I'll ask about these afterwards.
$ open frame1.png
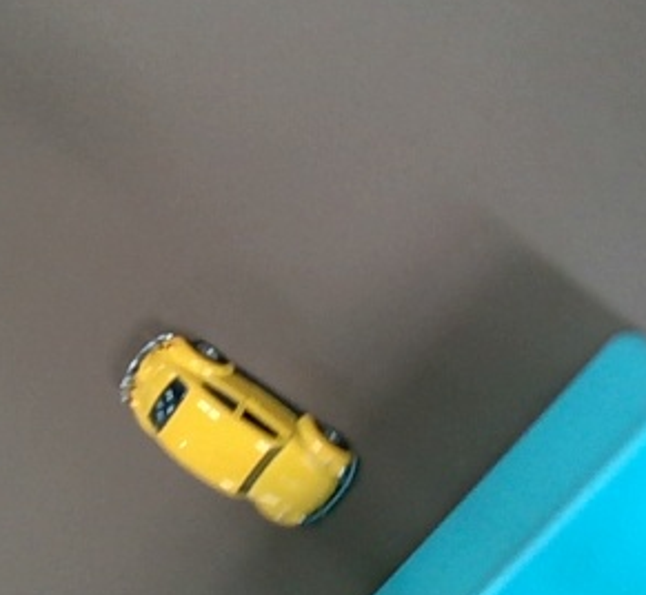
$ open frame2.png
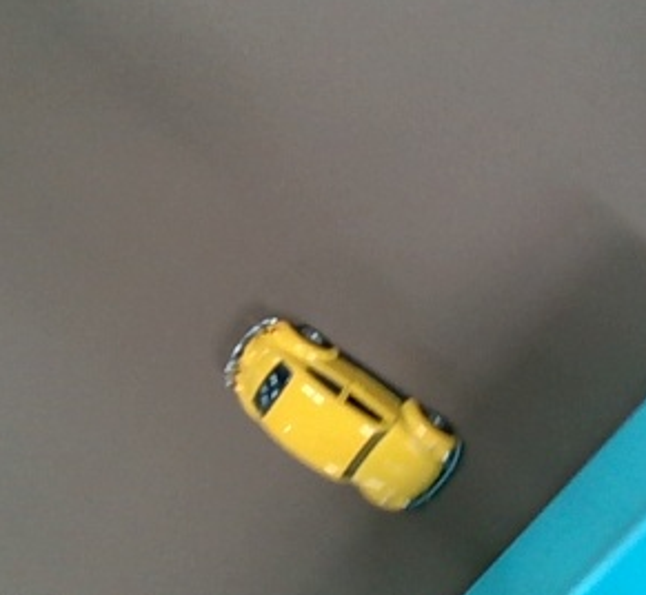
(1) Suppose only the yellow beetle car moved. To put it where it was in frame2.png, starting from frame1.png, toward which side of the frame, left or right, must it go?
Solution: right
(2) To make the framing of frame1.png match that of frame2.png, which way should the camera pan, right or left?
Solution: left
